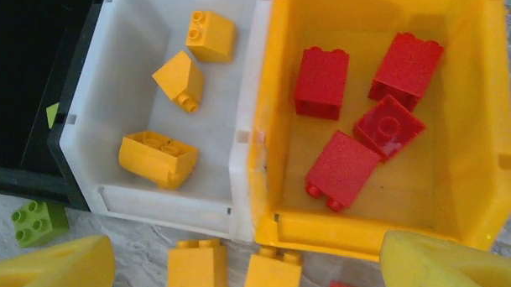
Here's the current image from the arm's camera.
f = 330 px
1. Moving the lime green brick seen at <40, 221> the greatest distance sideways to touch a side border, which border, left or right, would it touch? Format: JSON
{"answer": "right"}
2. If the gripper's shell got scuffed by the lime green brick seen at <40, 221>, which side, right or left in the camera's view, would the scuff most likely be on? Format: JSON
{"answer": "left"}
